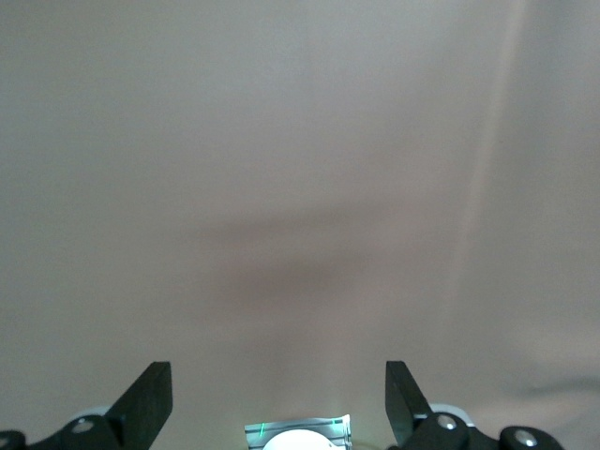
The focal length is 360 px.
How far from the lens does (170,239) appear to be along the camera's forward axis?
583 mm

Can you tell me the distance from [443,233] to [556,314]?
0.266 meters

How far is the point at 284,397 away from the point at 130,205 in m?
0.434

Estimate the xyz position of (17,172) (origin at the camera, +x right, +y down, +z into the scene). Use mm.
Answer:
(-433, -85, 546)

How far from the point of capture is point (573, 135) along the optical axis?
55.0 cm

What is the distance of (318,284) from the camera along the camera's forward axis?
612 mm

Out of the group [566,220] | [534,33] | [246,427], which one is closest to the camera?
[534,33]

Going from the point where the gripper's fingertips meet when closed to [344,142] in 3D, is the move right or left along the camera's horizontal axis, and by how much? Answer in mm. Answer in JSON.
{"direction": "right", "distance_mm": 73}

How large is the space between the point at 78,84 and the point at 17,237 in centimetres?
26.5

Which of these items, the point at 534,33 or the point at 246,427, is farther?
the point at 246,427

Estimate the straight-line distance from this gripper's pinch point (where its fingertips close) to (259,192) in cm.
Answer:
42.3

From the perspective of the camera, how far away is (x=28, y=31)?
0.491 meters

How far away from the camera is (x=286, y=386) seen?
0.666 meters

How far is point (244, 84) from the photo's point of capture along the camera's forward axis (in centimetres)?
51.9

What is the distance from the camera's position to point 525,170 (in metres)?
0.564

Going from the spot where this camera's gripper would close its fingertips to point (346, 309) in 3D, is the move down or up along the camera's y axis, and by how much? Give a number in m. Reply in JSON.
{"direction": "down", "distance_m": 0.077}

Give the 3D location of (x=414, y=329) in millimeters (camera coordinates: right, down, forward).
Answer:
(197, 177, 638)

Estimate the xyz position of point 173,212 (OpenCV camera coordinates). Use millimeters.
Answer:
(-203, -26, 571)

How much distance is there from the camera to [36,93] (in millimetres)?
515

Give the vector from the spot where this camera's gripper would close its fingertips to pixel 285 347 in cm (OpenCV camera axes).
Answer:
(-2.1, 14.7, 47.9)

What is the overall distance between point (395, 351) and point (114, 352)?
1.623ft

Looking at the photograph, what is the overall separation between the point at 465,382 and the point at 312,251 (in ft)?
1.271

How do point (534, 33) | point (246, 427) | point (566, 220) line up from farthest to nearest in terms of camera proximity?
point (246, 427)
point (566, 220)
point (534, 33)

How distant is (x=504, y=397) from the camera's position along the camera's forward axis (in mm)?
685

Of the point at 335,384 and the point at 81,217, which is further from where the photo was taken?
the point at 335,384

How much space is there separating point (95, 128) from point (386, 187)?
448 mm

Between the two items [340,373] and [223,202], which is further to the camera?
[340,373]
